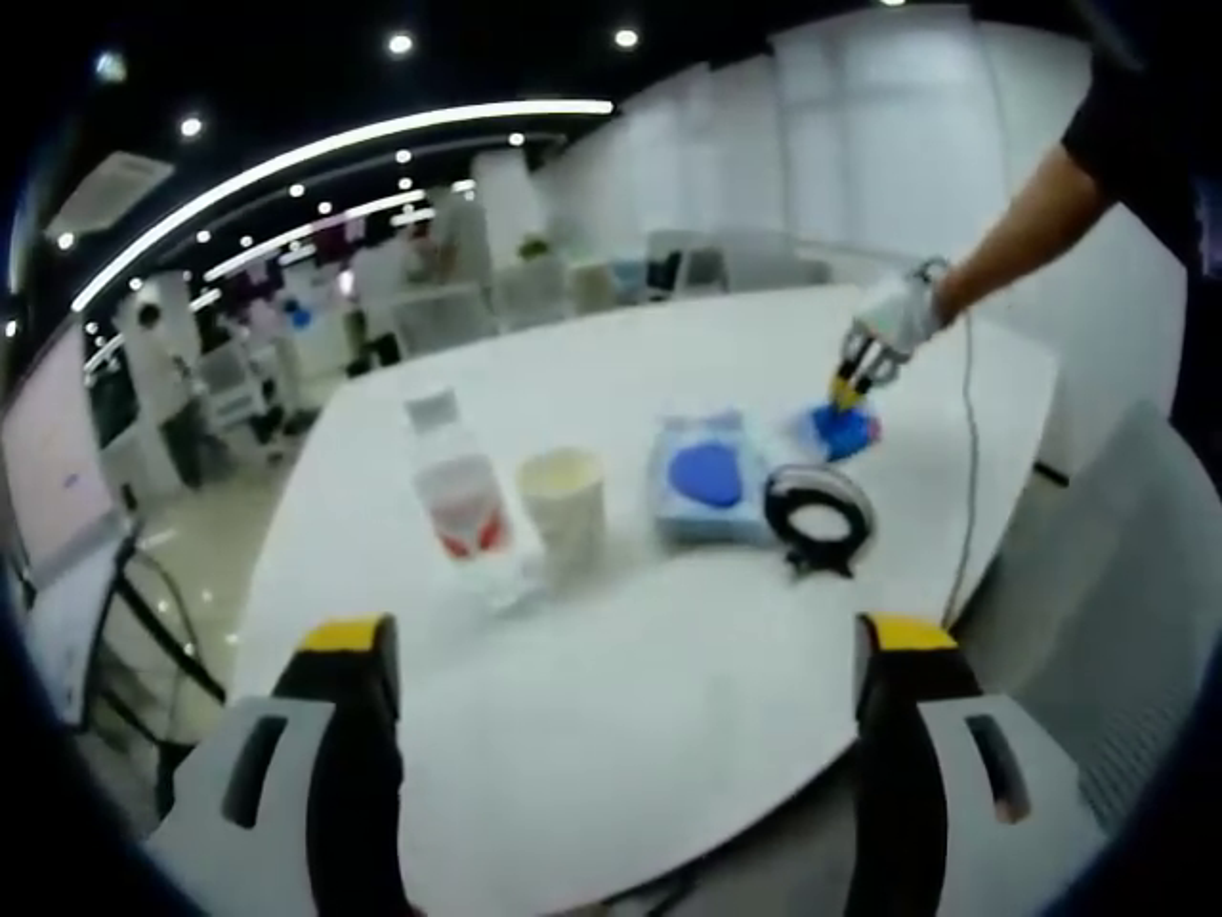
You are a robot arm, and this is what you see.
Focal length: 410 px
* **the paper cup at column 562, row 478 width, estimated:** 5.5 centimetres
